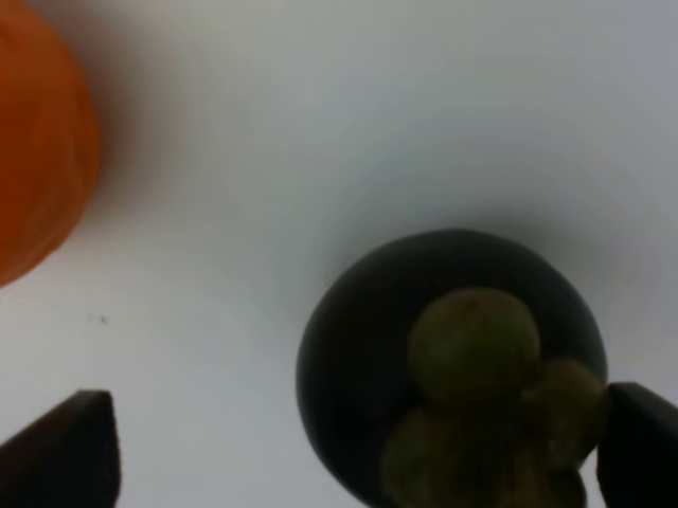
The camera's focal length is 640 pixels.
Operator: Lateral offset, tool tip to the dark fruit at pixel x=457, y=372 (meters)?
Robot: 0.018m to the right
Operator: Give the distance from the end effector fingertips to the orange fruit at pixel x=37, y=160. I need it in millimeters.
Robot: 74mm
